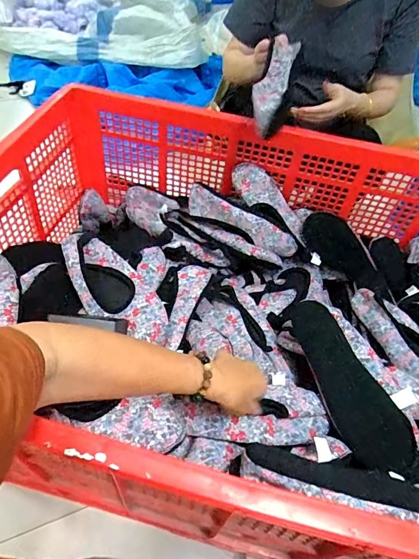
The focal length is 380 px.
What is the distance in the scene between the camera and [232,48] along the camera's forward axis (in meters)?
1.081

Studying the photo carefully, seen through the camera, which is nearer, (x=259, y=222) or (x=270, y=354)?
(x=270, y=354)

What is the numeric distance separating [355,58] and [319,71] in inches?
3.73

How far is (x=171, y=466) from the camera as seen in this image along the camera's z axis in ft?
1.147

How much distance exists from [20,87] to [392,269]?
1.820m

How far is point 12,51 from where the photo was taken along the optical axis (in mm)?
2028

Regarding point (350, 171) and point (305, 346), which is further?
point (350, 171)

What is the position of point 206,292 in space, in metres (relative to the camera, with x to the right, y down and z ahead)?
(-0.006, 0.025, 0.747)

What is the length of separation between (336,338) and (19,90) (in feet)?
6.141

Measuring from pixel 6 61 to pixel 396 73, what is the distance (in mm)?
1993

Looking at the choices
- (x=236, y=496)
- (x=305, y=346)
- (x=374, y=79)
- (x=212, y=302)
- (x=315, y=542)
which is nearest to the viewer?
(x=236, y=496)

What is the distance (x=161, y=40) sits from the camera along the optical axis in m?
2.092

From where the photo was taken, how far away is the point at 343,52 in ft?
3.252

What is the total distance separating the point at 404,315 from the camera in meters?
0.754

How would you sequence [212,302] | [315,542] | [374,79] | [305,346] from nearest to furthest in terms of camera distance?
[315,542] → [305,346] → [212,302] → [374,79]

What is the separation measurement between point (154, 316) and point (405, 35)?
3.198ft

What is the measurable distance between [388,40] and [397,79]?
12.2cm

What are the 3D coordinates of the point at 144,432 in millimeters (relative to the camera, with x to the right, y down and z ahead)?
(-77, 180, 452)

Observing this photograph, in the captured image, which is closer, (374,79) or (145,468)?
(145,468)

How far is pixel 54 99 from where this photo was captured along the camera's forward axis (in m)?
0.754

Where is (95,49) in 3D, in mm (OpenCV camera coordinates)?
(-581, -1169, 1949)

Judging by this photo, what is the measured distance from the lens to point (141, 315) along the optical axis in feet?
2.141

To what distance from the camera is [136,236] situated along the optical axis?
85.6 centimetres
